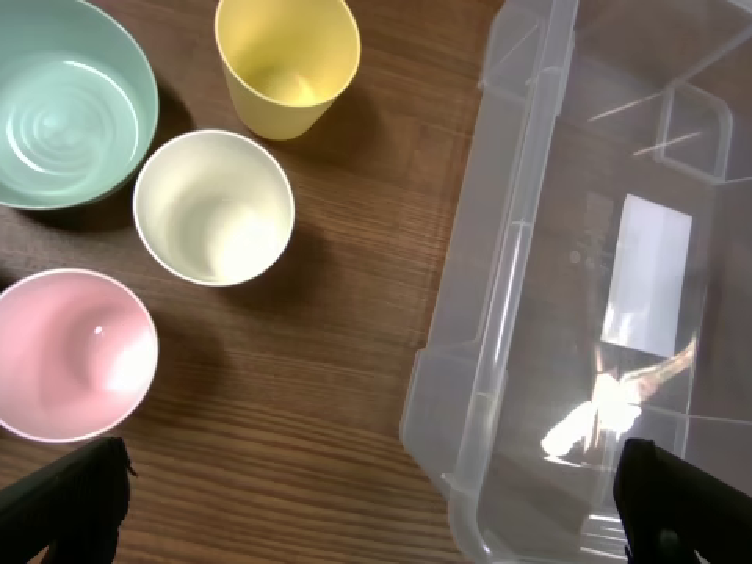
If a horizontal line sweeps down the photo from its top edge, which would it touch first, the pink cup at pixel (66, 342) or the yellow cup at pixel (289, 39)?
1: the pink cup
2: the yellow cup
2
If the arm adds an item to the right end of the row formed by the yellow cup at pixel (289, 39) and the pink cup at pixel (66, 342), which one does it go next to, the pink cup at pixel (66, 342) or the yellow cup at pixel (289, 39)?
1: the pink cup
2: the yellow cup
2
In the camera image, if the gripper moves a little to the right, is it moving away from or toward the pink cup at pixel (66, 342)?
1: toward
2: away from
2
Viewed upside down, would the pink cup at pixel (66, 342) look higher in the photo than the yellow cup at pixel (289, 39)?
1: no
2: yes
2
